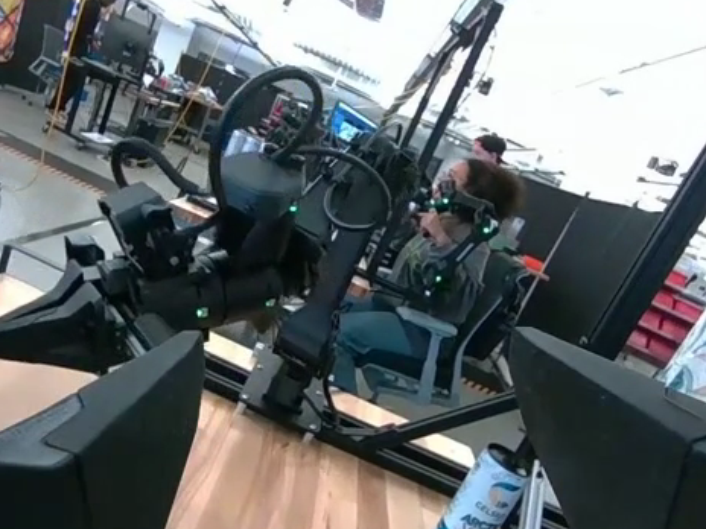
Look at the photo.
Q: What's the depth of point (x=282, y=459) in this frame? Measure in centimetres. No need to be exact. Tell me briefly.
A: 65 cm from the camera.
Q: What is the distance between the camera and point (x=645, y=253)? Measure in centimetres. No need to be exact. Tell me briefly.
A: That's 67 cm.
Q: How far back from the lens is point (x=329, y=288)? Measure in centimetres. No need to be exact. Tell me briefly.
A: I'd estimate 69 cm.
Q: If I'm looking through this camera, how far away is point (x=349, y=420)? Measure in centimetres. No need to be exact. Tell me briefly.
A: Somewhere near 78 cm.
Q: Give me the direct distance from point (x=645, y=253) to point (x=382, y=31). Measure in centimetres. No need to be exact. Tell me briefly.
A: Best guess: 487 cm.
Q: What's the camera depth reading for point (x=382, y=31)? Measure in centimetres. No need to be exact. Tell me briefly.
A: 496 cm or so.
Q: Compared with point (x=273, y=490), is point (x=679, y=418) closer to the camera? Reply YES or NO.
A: YES.
